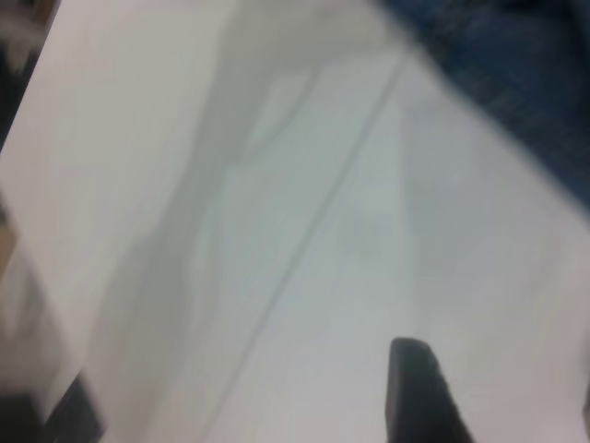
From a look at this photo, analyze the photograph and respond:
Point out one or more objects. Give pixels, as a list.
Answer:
- pants (516,73)

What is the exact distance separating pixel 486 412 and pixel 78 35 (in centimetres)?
50.8

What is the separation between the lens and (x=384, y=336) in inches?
11.57

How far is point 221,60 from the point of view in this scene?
0.41m

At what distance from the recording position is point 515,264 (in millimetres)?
254

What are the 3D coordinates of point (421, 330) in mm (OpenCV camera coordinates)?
(66, 52, 281)

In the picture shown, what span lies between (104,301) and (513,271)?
0.34 metres

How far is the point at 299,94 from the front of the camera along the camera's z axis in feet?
1.16

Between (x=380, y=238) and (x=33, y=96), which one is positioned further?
(x=33, y=96)

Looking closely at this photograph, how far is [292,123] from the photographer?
355 millimetres

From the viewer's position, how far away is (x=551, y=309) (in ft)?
0.79

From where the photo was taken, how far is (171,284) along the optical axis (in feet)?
1.38

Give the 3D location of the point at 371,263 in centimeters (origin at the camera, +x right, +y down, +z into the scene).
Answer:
(4.4, 2.0, 30.5)

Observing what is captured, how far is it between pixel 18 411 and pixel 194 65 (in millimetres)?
988

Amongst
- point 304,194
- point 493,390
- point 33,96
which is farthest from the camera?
point 33,96

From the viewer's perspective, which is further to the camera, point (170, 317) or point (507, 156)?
point (170, 317)

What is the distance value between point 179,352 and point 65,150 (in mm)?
263

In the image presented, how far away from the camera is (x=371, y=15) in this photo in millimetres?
322
